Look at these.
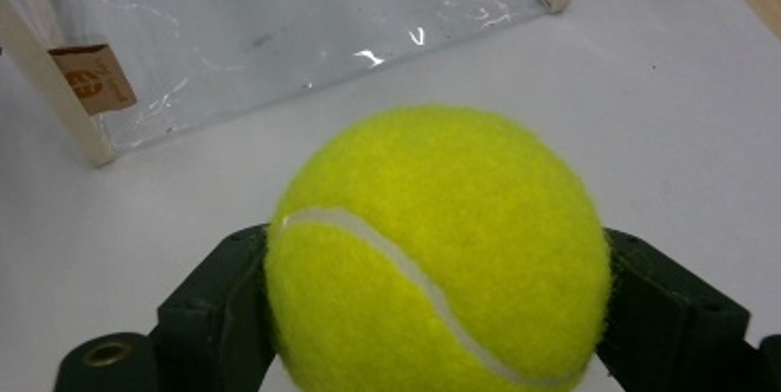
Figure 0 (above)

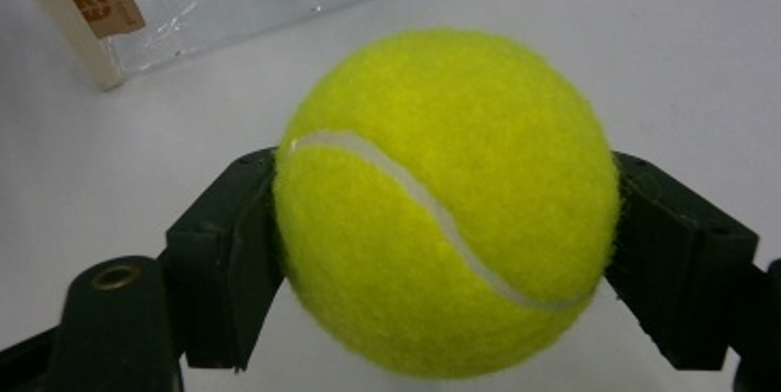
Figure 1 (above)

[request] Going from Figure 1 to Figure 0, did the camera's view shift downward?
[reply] no
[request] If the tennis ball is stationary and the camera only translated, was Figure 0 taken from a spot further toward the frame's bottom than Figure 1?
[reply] no
